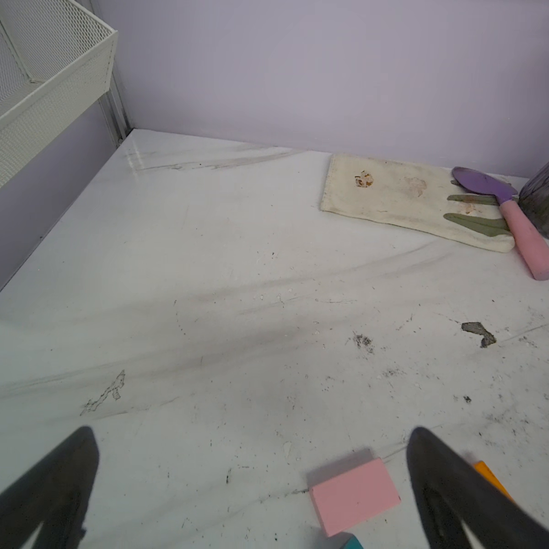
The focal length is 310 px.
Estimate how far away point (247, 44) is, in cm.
44.5
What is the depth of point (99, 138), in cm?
53.3
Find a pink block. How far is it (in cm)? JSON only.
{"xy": [350, 498], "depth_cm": 22.7}
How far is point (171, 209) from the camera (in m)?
0.434
